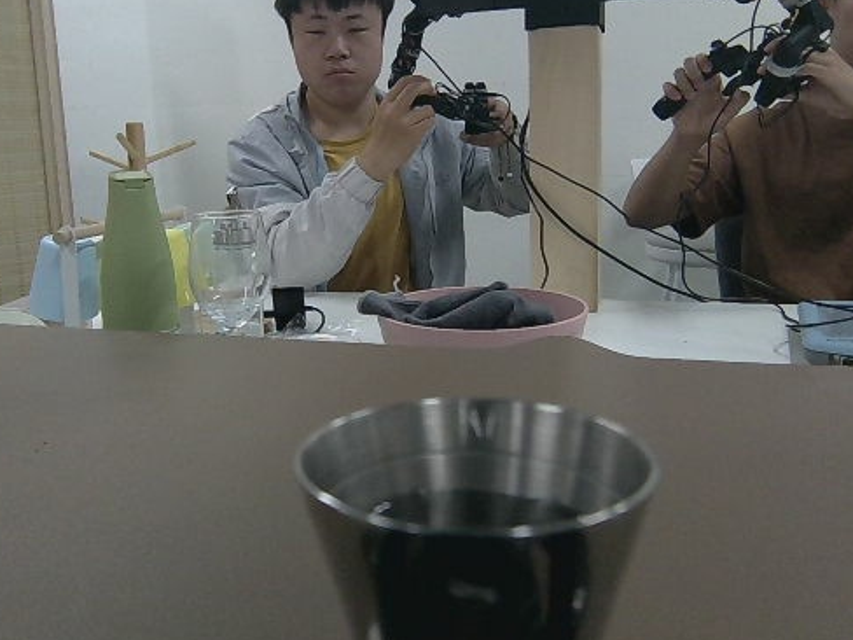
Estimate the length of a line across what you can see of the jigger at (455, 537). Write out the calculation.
Actual size ≈ 3.8 cm
Endpoints: (320, 537), (637, 537)
Size in the image = 637 − 320 = 317 px
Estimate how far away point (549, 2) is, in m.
1.103
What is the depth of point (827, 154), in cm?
133.7
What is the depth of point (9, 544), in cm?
32.7
